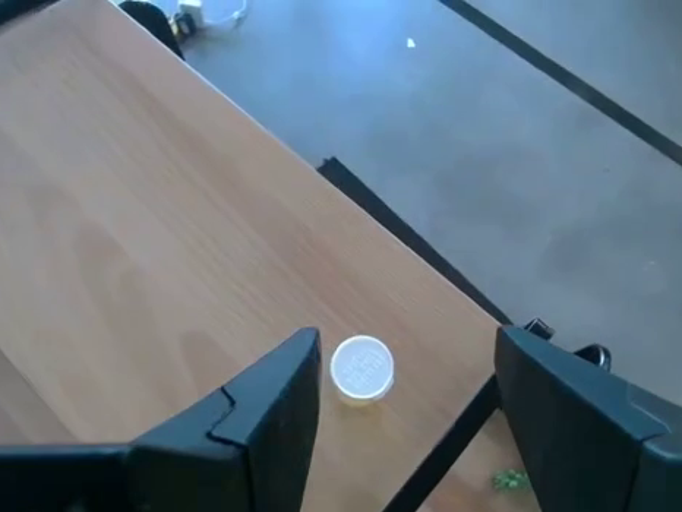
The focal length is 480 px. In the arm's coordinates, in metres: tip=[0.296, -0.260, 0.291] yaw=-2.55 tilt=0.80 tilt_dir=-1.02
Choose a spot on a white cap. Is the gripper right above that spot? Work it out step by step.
White cap: at (363, 360)
Spot straight below the gripper: (379, 426)
Gap right in the image ≈ -0.010 m
Gap up in the image ≈ 0.019 m
Image right, in the arm's axes = (cos(yaw), sin(yaw)) = (cos(-2.55), sin(-2.55)) = (-0.830, -0.558)
Image up, in the arm's axes = (-sin(yaw), cos(yaw)) = (0.558, -0.830)
Move = gap right × image right + gap up × image up = -0.010 × (-0.830, -0.558) + 0.019 × (0.558, -0.830) = (0.019, -0.010) m
New position = tip + move = (0.296, -0.260) + (0.019, -0.010) = (0.315, -0.270) m
Distance to move = √(0.019² + (-0.010)²) = 0.021 m
Lined up (within 0.02 m)? 0.021 ≥ 0.02, so no
